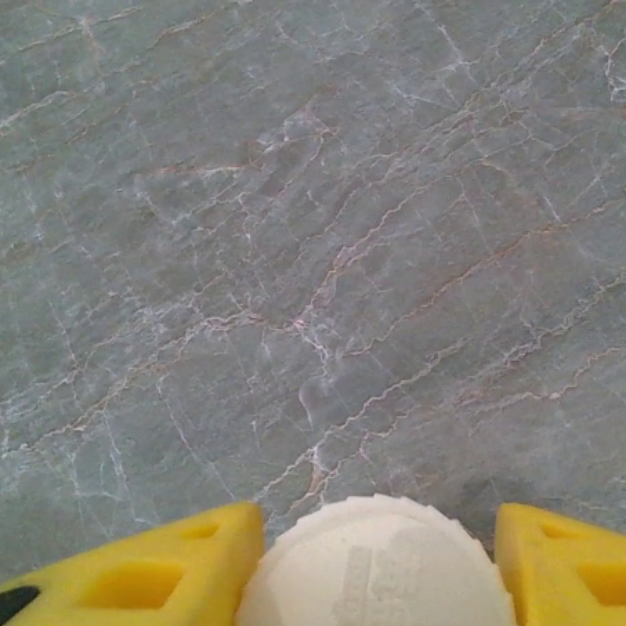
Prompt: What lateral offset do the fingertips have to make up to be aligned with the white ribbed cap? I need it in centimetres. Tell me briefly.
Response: About 0.1cm left, I think.

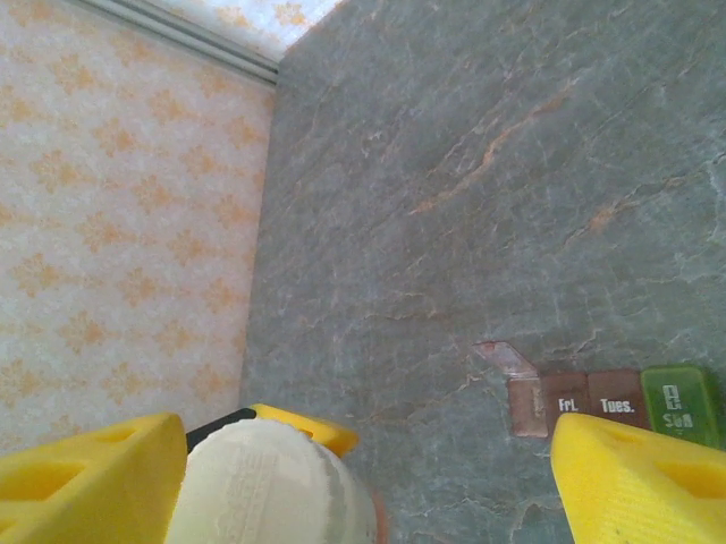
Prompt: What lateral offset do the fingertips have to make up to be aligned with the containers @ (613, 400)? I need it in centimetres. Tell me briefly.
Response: About 13.5cm right, I think.

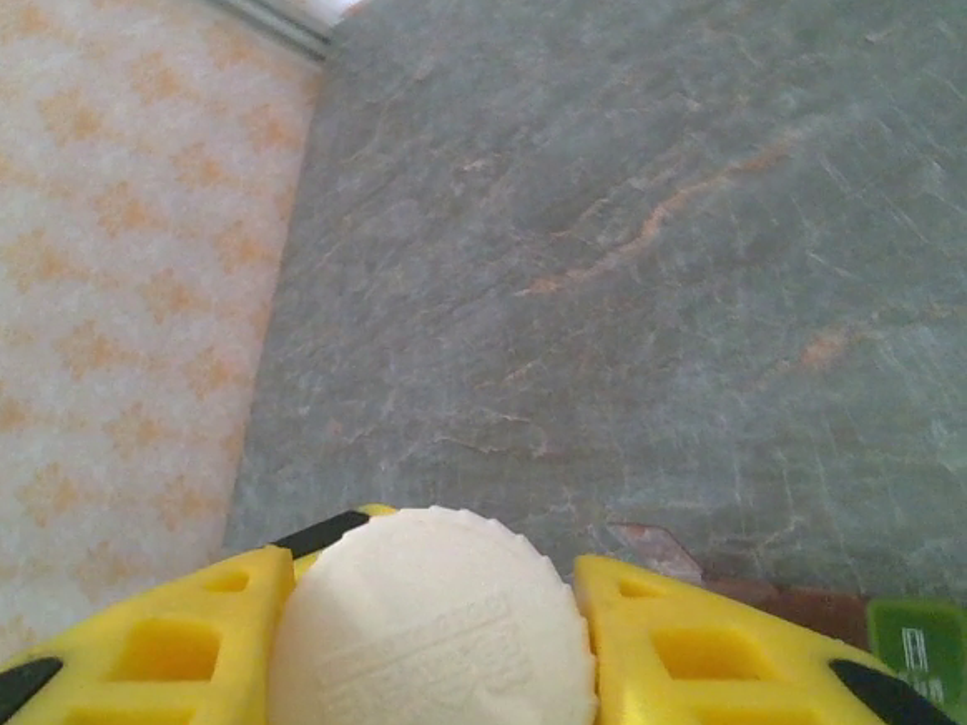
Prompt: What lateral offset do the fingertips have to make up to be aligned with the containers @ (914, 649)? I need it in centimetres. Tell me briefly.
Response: About 15.5cm right, I think.

